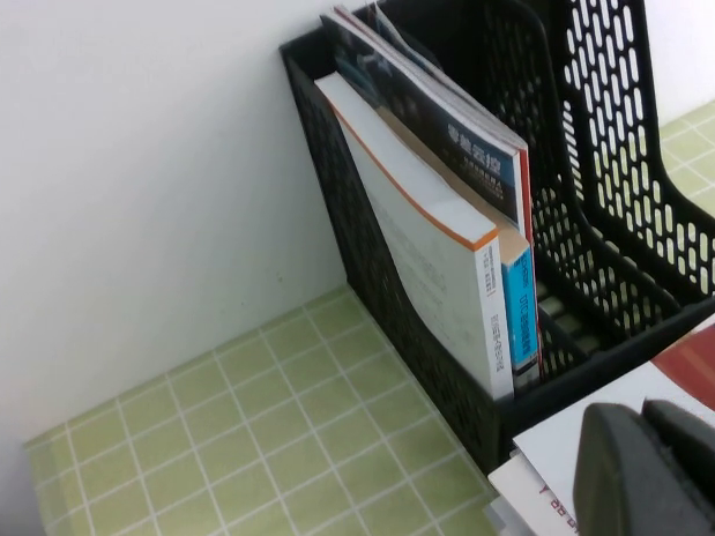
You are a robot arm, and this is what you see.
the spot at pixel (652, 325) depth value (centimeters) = 55.8
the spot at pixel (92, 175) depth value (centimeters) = 51.0
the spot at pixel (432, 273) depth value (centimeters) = 44.2
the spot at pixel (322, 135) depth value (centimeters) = 51.2
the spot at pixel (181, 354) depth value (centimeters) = 67.9
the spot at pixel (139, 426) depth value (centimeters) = 64.6
